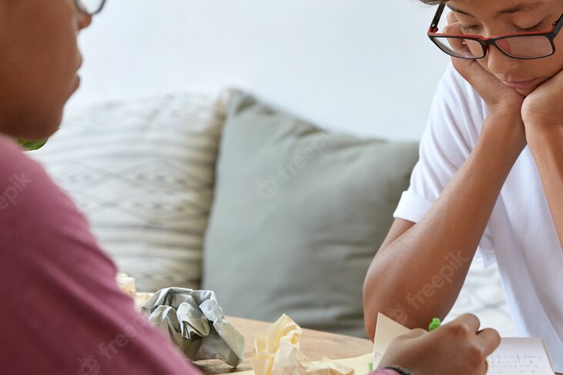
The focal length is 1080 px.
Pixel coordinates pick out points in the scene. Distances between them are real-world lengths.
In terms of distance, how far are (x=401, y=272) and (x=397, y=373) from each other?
570 millimetres

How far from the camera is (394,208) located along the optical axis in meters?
2.52

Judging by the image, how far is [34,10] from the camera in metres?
0.89

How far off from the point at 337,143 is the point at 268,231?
0.28 m

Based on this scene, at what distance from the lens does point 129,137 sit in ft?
9.63

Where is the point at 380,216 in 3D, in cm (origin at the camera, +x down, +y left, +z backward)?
(7, -23, -254)

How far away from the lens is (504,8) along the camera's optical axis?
142 cm

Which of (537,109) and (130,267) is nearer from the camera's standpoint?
(537,109)

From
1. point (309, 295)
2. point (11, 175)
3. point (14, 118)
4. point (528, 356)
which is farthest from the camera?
point (309, 295)

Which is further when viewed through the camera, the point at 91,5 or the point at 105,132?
the point at 105,132

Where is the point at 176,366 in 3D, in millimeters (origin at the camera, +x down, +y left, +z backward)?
(133, 78, -813)

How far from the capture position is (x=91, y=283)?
776 millimetres

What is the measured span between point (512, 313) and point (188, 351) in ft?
2.04

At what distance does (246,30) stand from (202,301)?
65.2 inches

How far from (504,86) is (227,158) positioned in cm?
135

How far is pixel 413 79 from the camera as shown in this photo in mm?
2700

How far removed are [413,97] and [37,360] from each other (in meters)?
2.05

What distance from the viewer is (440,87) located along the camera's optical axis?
1765mm

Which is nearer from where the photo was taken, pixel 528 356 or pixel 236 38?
pixel 528 356

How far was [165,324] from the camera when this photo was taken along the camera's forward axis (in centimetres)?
140

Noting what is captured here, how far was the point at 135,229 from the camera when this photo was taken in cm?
284

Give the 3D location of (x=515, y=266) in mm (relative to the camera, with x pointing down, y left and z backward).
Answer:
(127, -373, -1700)

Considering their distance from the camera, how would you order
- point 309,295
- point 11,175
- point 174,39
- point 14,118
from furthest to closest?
point 174,39
point 309,295
point 14,118
point 11,175
